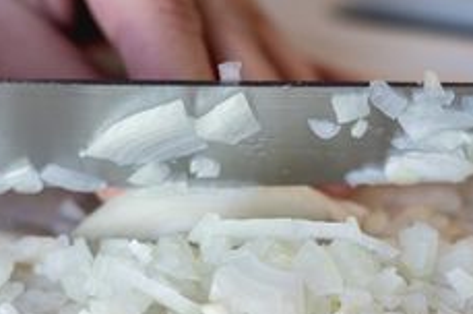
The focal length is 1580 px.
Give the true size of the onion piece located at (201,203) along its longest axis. I make the onion piece located at (201,203) about 6.7 centimeters.
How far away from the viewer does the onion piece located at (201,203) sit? The camera is 36.4 centimeters from the onion piece located at (201,203).
